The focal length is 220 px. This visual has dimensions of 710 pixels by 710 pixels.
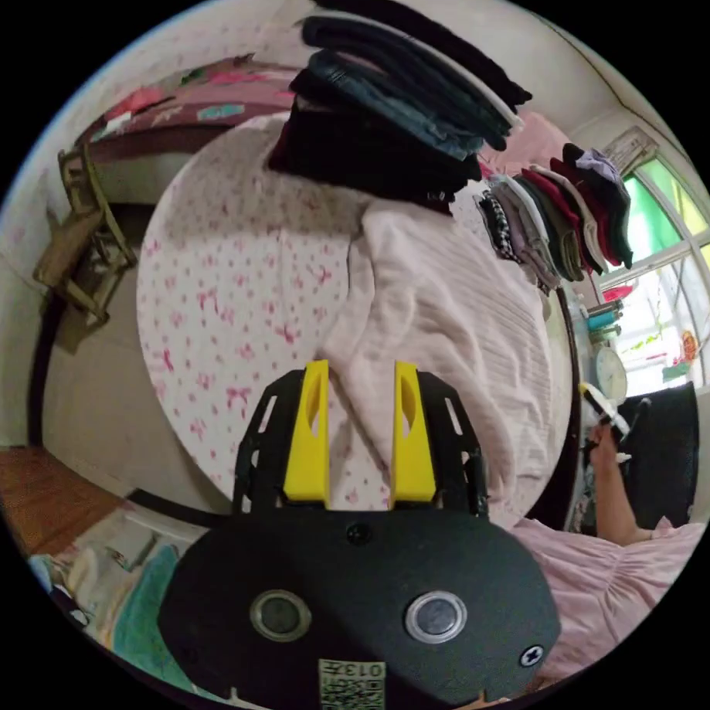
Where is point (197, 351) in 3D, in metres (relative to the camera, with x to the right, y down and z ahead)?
(-0.174, -0.005, 0.204)

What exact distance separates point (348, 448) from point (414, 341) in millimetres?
175

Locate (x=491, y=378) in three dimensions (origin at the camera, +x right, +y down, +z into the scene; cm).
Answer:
(25.6, 4.1, 35.8)

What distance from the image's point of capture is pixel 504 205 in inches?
20.68

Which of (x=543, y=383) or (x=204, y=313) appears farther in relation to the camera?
(x=543, y=383)

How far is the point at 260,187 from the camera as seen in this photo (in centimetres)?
28.1

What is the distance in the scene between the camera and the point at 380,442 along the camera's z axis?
10.11 inches

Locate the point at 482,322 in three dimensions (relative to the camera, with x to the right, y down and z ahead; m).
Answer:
(0.250, -0.066, 0.382)

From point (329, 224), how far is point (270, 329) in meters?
0.199

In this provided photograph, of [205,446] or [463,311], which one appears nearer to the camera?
[205,446]

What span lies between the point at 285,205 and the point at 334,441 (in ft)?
1.150

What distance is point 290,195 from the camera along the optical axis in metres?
0.298

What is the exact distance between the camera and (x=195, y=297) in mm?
214

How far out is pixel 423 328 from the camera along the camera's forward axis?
1.055ft

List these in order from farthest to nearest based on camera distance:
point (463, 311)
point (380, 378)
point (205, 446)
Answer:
point (463, 311) → point (380, 378) → point (205, 446)

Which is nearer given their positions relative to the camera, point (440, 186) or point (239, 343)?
point (239, 343)

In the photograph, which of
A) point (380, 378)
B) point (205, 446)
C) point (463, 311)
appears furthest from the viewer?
point (463, 311)

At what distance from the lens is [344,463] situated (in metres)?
0.238

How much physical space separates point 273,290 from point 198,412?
0.542 feet

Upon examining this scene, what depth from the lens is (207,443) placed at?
0.610 feet

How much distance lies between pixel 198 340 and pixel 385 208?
384mm

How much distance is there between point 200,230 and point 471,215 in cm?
69.2

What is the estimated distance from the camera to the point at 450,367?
30.5 cm
